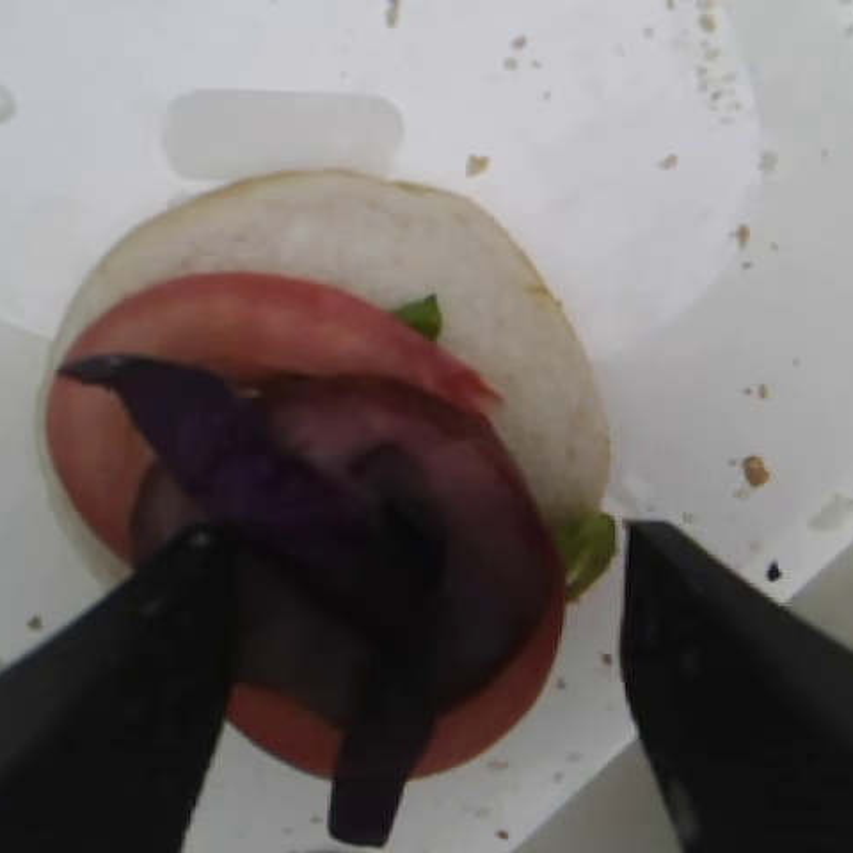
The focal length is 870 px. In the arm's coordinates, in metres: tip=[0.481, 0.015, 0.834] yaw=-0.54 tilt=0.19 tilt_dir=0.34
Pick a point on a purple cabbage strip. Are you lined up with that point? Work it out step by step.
Purple cabbage strip: pixel (255, 487)
Going straight down, the gripper lands at: (431, 583)
Gap right in the picture ≈ -0.024 m
Gap up in the picture ≈ 0.015 m
Picture right, in the arm's axes = (cos(yaw), sin(yaw)) = (cos(-0.54), sin(-0.54)) = (0.858, -0.514)
Picture up, in the arm's axes = (-sin(yaw), cos(yaw)) = (0.514, 0.858)
Move = gap right × picture right + gap up × picture up = -0.024 × (0.858, -0.514) + 0.015 × (0.514, 0.858) = (-0.013, 0.025) m
Target = tip + move = (0.481, 0.015) + (-0.013, 0.025) = (0.468, 0.040) m
Length of the move = √((-0.013)² + 0.025²) = 0.028 m
Lined up (within 0.02 m)? 0.028 ≥ 0.02, so no
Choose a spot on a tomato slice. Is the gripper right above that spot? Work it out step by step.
Tomato slice: pixel (237, 338)
Going straight down, the gripper lands at: (431, 583)
Gap right in the picture ≈ -0.026 m
Gap up in the picture ≈ 0.032 m
Picture right, in the arm's axes = (cos(yaw), sin(yaw)) = (cos(-0.54), sin(-0.54)) = (0.858, -0.514)
Picture up, in the arm's axes = (-sin(yaw), cos(yaw)) = (0.514, 0.858)
Move = gap right × picture right + gap up × picture up = -0.026 × (0.858, -0.514) + 0.032 × (0.514, 0.858) = (-0.006, 0.041) m
Target = tip + move = (0.481, 0.015) + (-0.006, 0.041) = (0.475, 0.056) m
Length of the move = √((-0.006)² + 0.041²) = 0.041 m
Lined up (within 0.02 m)? 0.041 ≥ 0.02, so no
